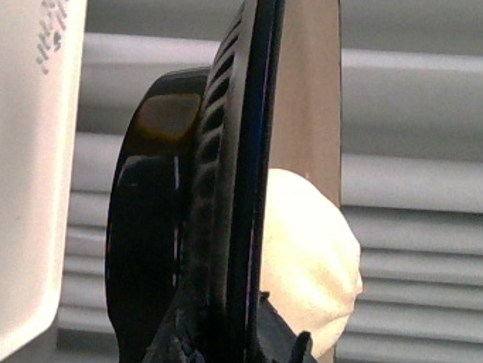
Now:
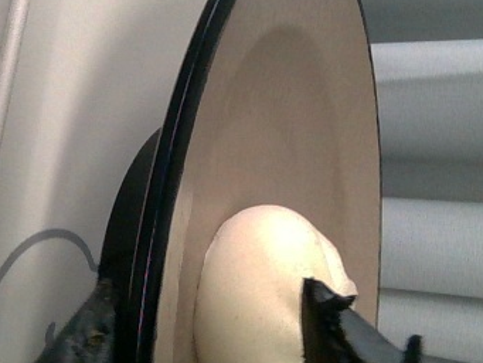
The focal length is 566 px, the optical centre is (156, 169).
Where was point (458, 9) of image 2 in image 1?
[160, 14]
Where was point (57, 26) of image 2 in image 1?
out of view
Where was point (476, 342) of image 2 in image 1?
hidden
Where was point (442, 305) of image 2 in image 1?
hidden
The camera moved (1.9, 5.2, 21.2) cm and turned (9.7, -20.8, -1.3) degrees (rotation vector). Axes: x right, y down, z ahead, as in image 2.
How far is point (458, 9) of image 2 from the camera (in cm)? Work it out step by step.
In image 1: (160, 14)
Lens distortion: small
Without the rotation = (160, 14) rotated by (-9.7, 20.8, 1.3) degrees = (375, 110)
Shift in y = 110 - 9 = 101 px
Pixels from centre = 110 - 169 = -59 px
Depth = (focal length * move down - pixels from centre * move ahead) / shift = (566 * 5.2 - (-59) * 21.2) / 101 = (2943.2 - (-1250.8)) / 101 = 4194 / 101 = 41.5 cm
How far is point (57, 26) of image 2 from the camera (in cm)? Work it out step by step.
In image 1: out of view, so can't triangulate
Depth: about 13.8 cm
